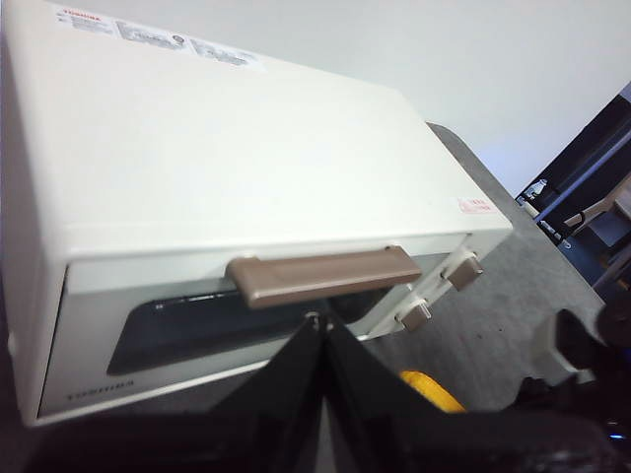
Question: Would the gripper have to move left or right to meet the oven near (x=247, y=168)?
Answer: Left, I think.

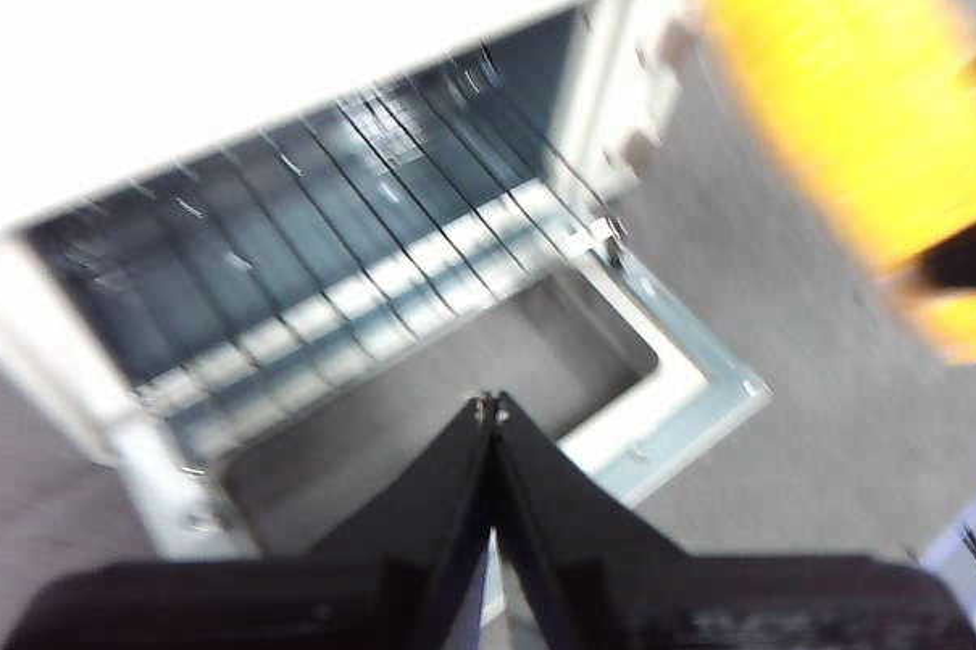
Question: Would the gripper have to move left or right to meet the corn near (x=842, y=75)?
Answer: Right, I think.

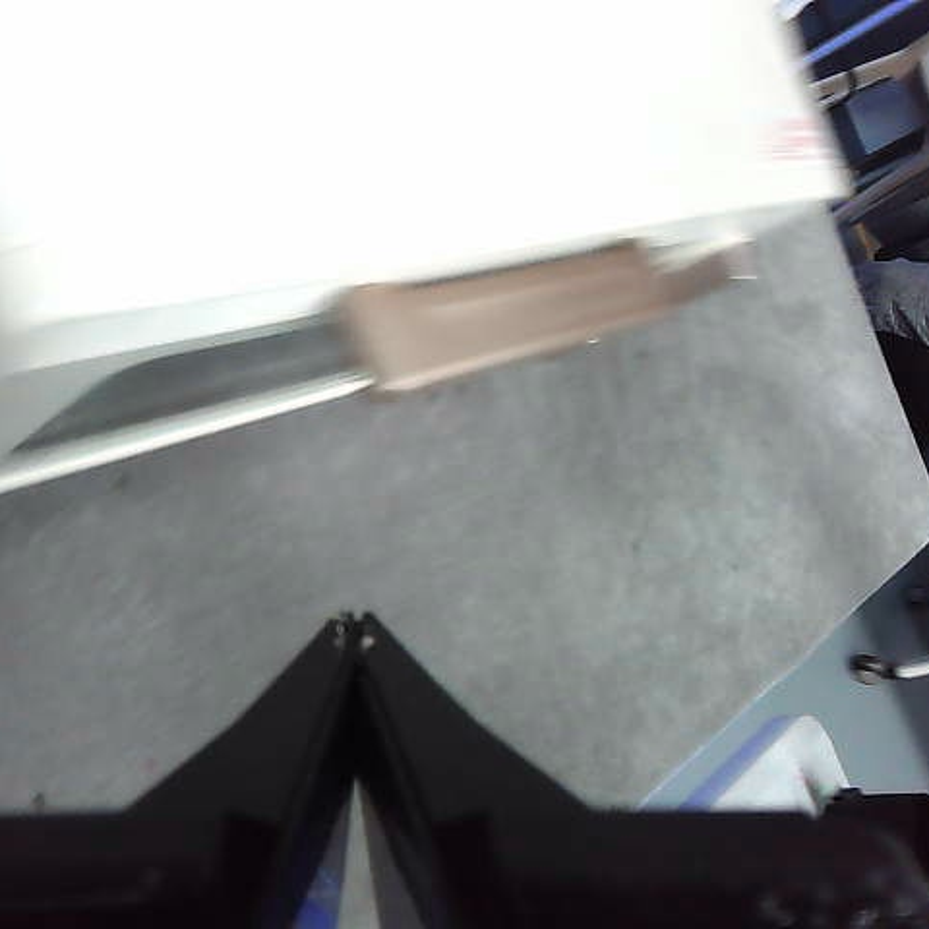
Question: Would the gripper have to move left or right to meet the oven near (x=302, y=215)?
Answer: Left, I think.

